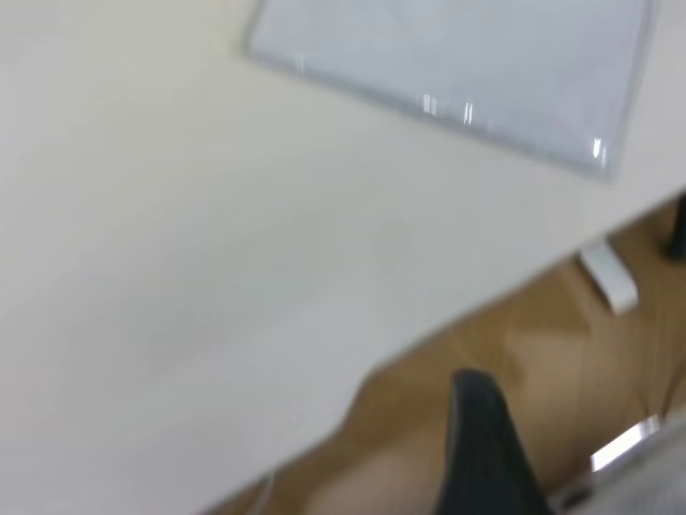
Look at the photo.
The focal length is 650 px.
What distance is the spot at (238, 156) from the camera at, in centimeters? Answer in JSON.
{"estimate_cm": 50.3}
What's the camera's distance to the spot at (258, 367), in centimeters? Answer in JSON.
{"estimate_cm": 45.2}
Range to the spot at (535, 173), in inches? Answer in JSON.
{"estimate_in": 20.3}
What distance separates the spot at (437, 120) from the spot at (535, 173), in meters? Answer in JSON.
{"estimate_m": 0.087}
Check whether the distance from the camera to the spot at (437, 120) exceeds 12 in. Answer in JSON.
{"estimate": true}
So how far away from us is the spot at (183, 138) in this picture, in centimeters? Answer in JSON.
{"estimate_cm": 50.5}
